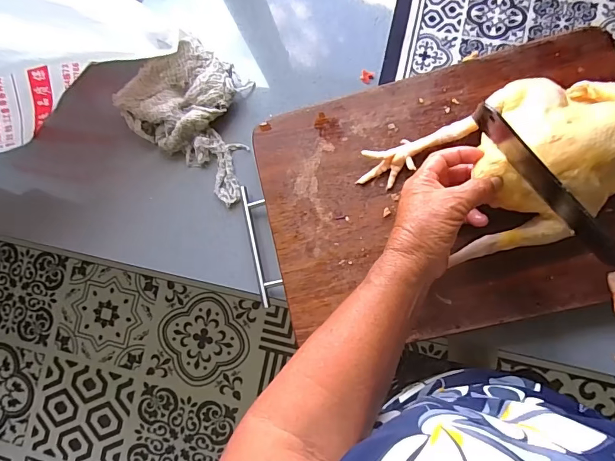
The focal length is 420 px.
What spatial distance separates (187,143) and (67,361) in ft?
4.03

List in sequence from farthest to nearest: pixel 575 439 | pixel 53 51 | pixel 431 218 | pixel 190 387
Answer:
pixel 190 387 > pixel 53 51 > pixel 431 218 > pixel 575 439

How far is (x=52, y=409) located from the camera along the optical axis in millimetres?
1381

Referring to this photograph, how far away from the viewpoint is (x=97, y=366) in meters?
1.39

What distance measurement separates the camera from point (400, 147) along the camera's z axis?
1.452 feet

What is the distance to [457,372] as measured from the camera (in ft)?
1.45

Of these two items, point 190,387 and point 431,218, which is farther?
point 190,387

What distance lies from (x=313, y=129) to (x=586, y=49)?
29.6 cm

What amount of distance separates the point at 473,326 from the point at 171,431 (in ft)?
3.91

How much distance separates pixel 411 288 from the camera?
35.5 centimetres

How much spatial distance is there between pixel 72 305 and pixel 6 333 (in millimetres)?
268

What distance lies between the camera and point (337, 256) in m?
0.46

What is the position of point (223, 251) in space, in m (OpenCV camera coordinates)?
(-0.102, 0.025, 0.508)

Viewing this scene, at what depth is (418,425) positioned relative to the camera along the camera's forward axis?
253 millimetres

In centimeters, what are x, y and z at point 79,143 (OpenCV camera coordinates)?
(-33.8, -13.0, 62.4)

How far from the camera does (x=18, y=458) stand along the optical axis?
1387 mm

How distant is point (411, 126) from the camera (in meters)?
0.46

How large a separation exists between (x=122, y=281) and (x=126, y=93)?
1015mm

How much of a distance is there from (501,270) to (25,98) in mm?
552

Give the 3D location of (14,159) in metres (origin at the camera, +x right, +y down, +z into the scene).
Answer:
(-0.427, -0.104, 0.611)

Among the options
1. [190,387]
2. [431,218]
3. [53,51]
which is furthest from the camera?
[190,387]

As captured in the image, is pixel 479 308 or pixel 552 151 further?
pixel 479 308
